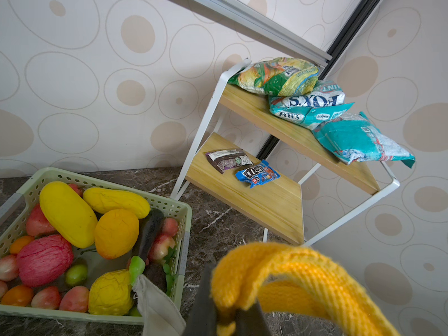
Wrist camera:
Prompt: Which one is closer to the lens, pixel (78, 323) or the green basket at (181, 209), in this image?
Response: pixel (78, 323)

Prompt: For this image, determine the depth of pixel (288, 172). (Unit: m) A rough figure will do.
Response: 0.76 meters

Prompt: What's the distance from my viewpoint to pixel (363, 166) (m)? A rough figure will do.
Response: 0.33 meters

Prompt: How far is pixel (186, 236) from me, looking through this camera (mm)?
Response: 380 millimeters

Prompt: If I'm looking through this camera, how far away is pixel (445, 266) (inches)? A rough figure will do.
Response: 17 inches

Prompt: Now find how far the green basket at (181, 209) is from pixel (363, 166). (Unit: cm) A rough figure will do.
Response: 37 centimeters

